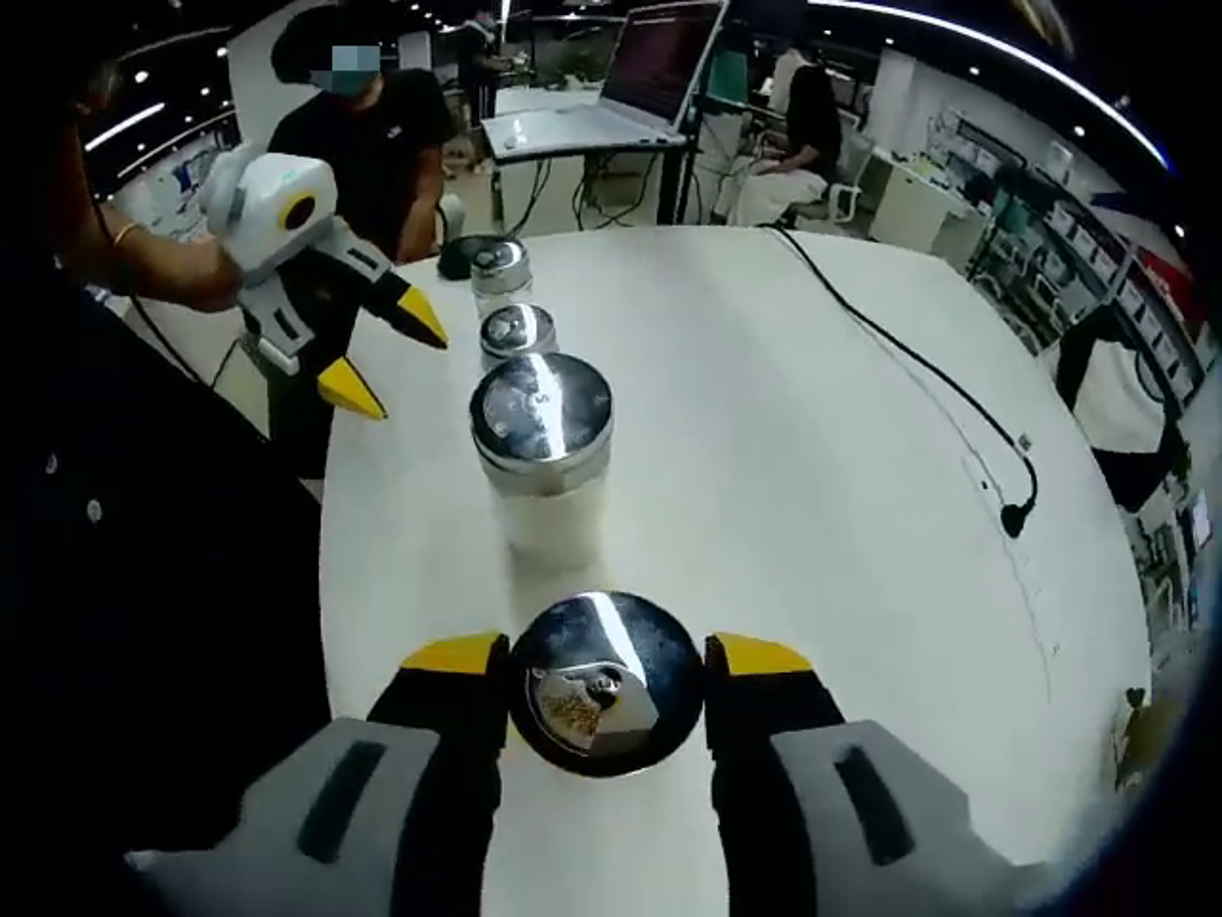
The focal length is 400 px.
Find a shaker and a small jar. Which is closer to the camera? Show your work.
Shaker: pixel (541, 409), depth: about 14.1 cm
Small jar: pixel (516, 329), depth: about 21.6 cm
Comparison: 14.1 < 21.6
Answer: shaker
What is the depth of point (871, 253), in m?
0.539
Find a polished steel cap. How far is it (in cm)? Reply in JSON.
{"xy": [604, 669], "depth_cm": 9.9}
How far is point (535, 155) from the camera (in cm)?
39.2
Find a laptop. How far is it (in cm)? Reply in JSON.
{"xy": [562, 132], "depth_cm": 43.5}
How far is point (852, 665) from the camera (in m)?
0.197
